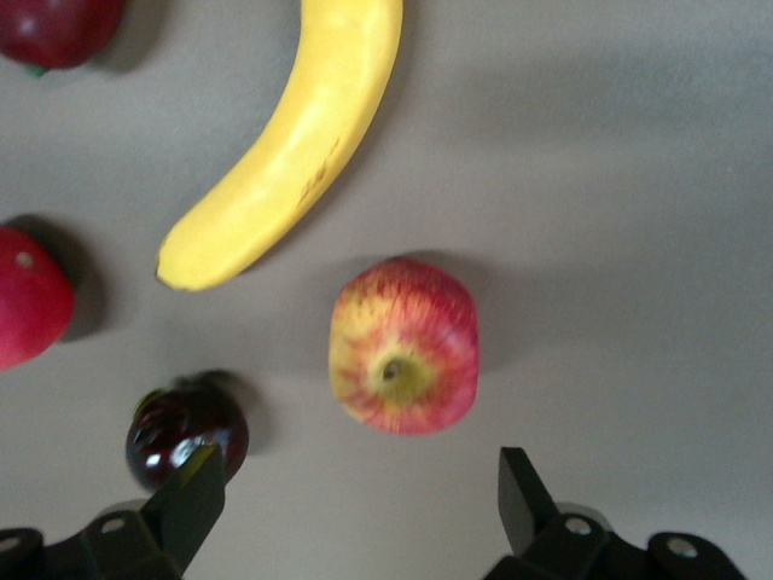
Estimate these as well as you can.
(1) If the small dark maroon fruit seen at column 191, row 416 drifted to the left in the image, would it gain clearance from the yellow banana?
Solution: Yes
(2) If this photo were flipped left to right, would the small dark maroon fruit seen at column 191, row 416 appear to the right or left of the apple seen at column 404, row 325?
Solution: Right
